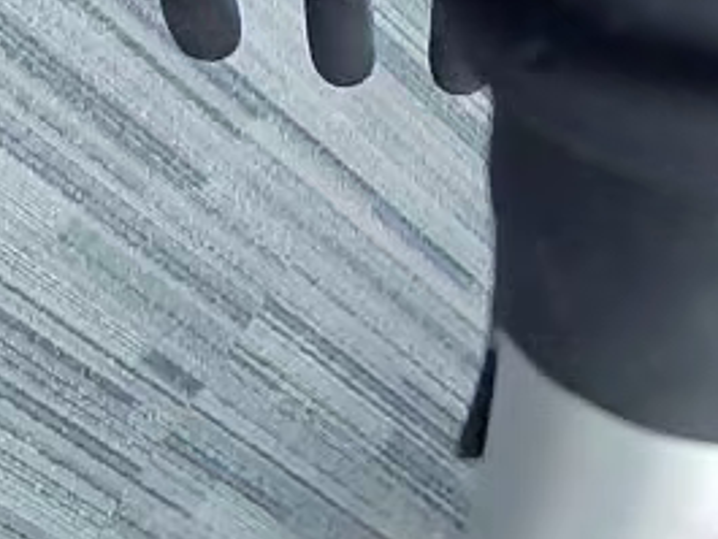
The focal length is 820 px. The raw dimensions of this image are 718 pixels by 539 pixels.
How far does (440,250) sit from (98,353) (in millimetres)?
300

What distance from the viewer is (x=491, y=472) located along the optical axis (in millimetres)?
74

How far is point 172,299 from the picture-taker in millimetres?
628

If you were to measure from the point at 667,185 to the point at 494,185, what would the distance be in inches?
0.54

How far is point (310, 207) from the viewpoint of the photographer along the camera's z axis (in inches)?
27.06

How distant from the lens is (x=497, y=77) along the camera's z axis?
0.054 meters

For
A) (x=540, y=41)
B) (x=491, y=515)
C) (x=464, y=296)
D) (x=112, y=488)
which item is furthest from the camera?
(x=464, y=296)

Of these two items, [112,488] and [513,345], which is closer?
[513,345]

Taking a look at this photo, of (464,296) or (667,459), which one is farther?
(464,296)

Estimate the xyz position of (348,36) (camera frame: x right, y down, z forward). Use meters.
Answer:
(-0.002, -0.050, 0.175)

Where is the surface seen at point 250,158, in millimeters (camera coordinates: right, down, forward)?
(-86, -90, 670)

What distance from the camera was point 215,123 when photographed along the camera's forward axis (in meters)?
0.660

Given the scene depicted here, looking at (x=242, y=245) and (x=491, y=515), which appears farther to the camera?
(x=242, y=245)

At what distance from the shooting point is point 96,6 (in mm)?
630

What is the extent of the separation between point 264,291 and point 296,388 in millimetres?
81

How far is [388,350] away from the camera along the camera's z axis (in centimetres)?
70.3

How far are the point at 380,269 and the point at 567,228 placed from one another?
0.655 metres

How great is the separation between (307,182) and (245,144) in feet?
0.196

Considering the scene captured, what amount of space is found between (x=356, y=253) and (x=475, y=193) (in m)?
0.141

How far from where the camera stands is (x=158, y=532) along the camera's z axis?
602mm

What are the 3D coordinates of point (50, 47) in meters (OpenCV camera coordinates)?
(-0.221, -0.161, 0.611)

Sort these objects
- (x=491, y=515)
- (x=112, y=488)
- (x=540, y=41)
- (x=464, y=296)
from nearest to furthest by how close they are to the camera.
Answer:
(x=540, y=41) < (x=491, y=515) < (x=112, y=488) < (x=464, y=296)

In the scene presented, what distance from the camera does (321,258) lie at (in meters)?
0.686
